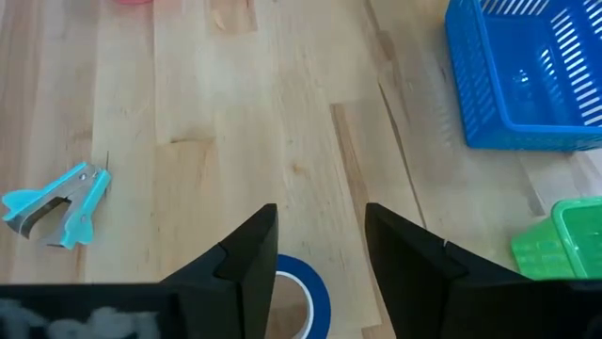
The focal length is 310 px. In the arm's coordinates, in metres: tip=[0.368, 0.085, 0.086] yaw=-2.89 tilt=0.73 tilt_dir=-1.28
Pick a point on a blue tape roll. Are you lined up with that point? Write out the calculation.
Blue tape roll: at (293, 268)
Where the gripper would land if lowered vertically: (320, 251)
Gap right in the picture ~ -0.017 m
Gap up in the picture ~ -0.012 m
Picture right, in the arm's axes = (cos(yaw), sin(yaw)) = (cos(-2.89), sin(-2.89)) = (-0.969, -0.249)
Picture up, in the arm's axes = (-sin(yaw), cos(yaw)) = (0.249, -0.969)
Move = gap right * picture right + gap up * picture up = -0.017 * (-0.969, -0.249) + (-0.012) * (0.249, -0.969) = (0.013, 0.016) m
Goal = tip + move = (0.368, 0.085) + (0.013, 0.016) = (0.381, 0.101) m
Length of the move = sqrt(0.013**2 + 0.016**2) = 0.021 m
Lined up (within 0.02 m)? 0.021 >= 0.02, so no
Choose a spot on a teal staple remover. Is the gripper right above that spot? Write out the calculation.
Teal staple remover: at (78, 188)
Where the gripper would land if lowered vertically: (320, 251)
Gap right in the picture ~ -0.155 m
Gap up in the picture ~ 0.036 m
Picture right, in the arm's axes = (cos(yaw), sin(yaw)) = (cos(-2.89), sin(-2.89)) = (-0.969, -0.249)
Picture up, in the arm's axes = (-sin(yaw), cos(yaw)) = (0.249, -0.969)
Move = gap right * picture right + gap up * picture up = -0.155 * (-0.969, -0.249) + 0.036 * (0.249, -0.969) = (0.159, 0.004) m
Goal = tip + move = (0.368, 0.085) + (0.159, 0.004) = (0.527, 0.089) m
Length of the move = sqrt(0.159**2 + 0.004**2) = 0.159 m
Lined up (within 0.02 m)? 0.159 >= 0.02, so no
